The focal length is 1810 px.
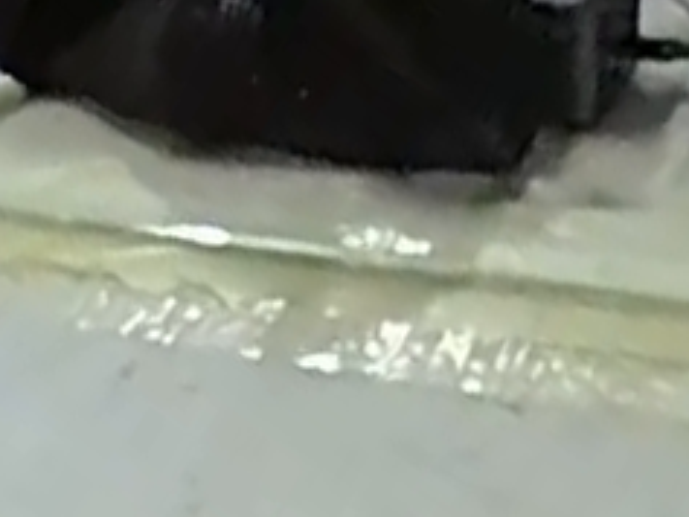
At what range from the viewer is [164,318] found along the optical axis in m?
0.53

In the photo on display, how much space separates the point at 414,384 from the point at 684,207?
127 millimetres

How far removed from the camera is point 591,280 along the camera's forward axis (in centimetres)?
54.7

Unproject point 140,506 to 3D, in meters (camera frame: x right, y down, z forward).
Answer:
(-0.052, 0.064, 0.460)

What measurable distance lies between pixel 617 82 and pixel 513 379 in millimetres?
164

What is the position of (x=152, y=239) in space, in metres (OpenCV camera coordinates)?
(-0.061, -0.006, 0.572)

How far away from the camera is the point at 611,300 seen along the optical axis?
0.53 m

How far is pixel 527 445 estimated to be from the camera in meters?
0.48

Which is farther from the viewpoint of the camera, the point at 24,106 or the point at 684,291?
the point at 24,106

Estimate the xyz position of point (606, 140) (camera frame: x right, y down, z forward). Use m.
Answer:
(0.089, -0.040, 0.619)

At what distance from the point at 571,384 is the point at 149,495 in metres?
0.12

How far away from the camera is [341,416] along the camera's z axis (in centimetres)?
49.7

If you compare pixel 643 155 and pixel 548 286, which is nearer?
pixel 548 286

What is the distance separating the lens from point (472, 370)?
1.659ft

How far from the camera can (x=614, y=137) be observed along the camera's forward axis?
0.62 m

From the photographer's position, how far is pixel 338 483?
1.560 ft

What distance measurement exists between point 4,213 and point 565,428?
0.695ft

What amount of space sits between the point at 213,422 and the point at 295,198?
0.400 feet

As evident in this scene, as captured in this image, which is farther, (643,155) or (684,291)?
(643,155)

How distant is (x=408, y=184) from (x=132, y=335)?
4.71 inches

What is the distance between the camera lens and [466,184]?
59.5 centimetres
